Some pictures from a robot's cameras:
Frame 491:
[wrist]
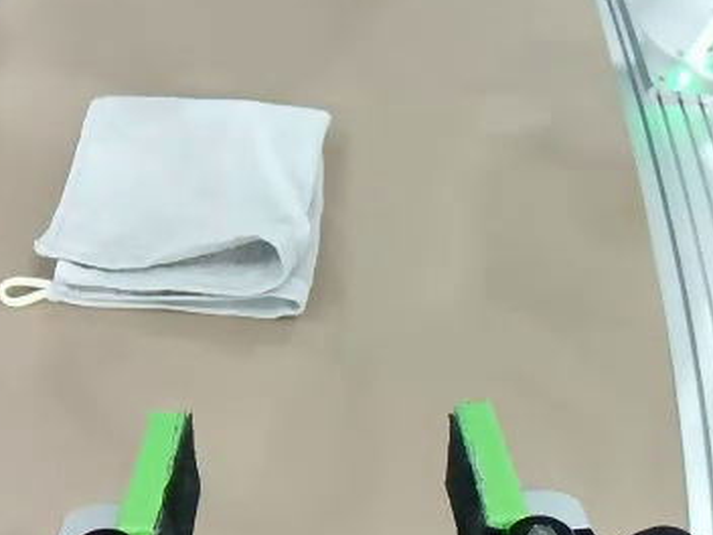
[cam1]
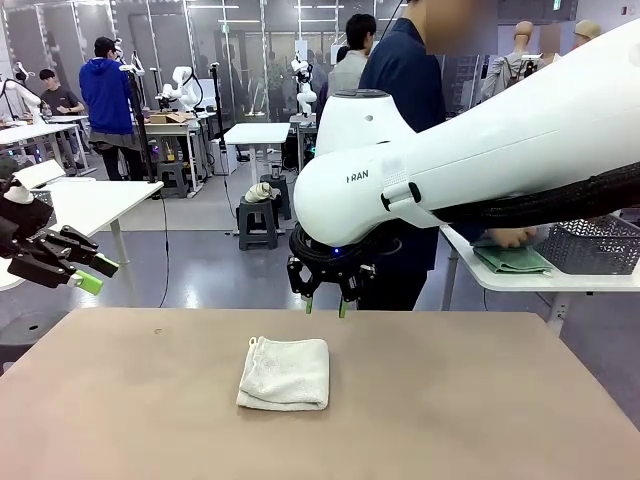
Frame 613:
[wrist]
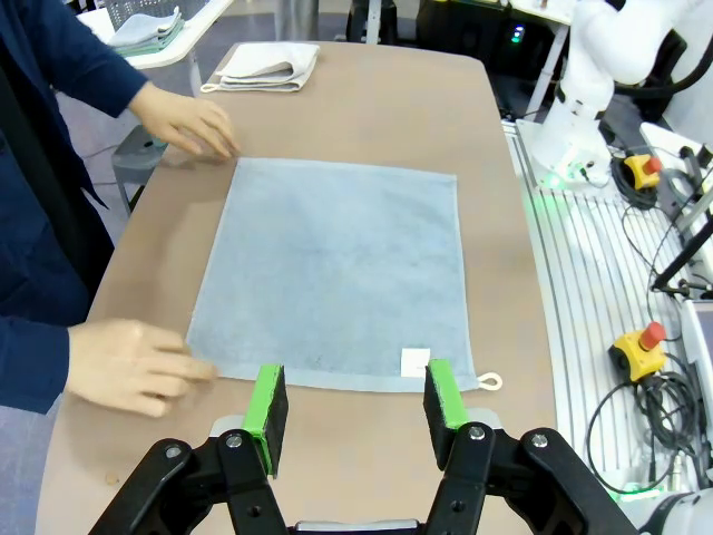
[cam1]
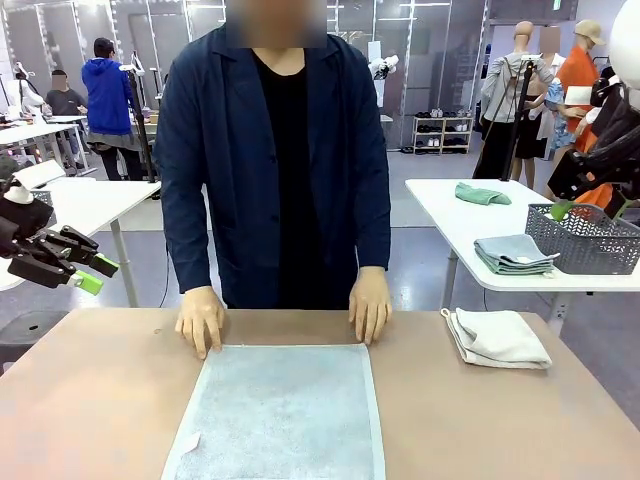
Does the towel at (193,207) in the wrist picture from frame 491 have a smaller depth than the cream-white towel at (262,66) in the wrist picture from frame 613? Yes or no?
yes
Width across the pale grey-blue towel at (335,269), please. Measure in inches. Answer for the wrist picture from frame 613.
about 13.0 inches
